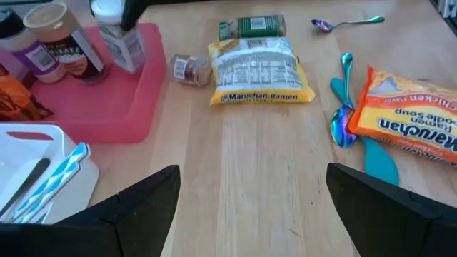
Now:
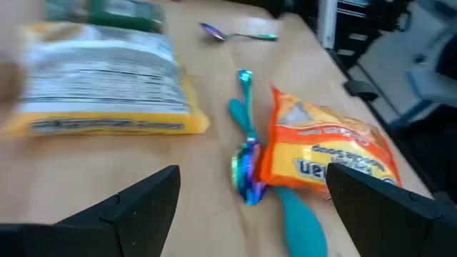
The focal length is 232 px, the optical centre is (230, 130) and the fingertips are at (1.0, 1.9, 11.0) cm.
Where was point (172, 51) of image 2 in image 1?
[290, 47]
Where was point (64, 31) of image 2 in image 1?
[229, 44]
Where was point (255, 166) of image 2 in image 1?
[347, 123]
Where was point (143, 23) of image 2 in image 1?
[271, 31]
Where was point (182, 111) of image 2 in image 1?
[297, 87]
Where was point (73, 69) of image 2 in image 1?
[237, 67]
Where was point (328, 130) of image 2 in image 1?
[414, 98]
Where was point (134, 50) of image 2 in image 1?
[268, 51]
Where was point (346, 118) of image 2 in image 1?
[441, 87]
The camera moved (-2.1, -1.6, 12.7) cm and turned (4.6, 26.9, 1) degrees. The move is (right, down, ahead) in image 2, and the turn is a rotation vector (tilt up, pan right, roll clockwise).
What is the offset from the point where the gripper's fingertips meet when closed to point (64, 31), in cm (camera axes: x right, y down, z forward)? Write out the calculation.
Match in image 1: (229, 44)
Lens distortion: too large to triangulate
Depth ≈ 19.8 cm
Right of the camera ≈ -14.4 cm
Down from the camera ≈ -8.6 cm
From the fingertips = (right, down, depth) - fingertips = (-14.4, -8.6, 19.8) - (1.0, 1.9, 11.0) = (-15.4, -10.5, 8.8) cm
Between the fingers? no
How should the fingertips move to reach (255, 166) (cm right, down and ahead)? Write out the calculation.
Match in image 1: (347, 123)
Lens distortion: small, but the shift is too small to rely on once the turn is undone
Depth ≈ 19.8 cm
Right of the camera = (x - centre x) × depth / focal length = (255 - 230) × 19.8 / 232 = 2.1 cm
Down from the camera = (y - centre y) × depth / focal length = (166 - 130) × 19.8 / 232 = 3.1 cm
From the fingertips = (right, down, depth) - fingertips = (2.1, 3.1, 19.8) - (1.0, 1.9, 11.0) = (1.1, 1.2, 8.8) cm
Between the fingers? no
